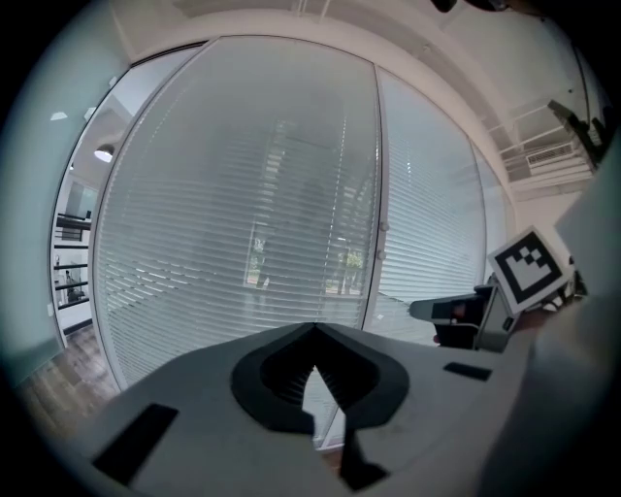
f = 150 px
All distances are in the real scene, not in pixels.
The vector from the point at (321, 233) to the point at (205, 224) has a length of 33.4cm.
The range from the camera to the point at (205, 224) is 35.1cm.
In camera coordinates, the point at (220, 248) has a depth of 36.1cm.
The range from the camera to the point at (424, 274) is 54.3cm.
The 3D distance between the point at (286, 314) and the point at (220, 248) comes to 26.4cm.
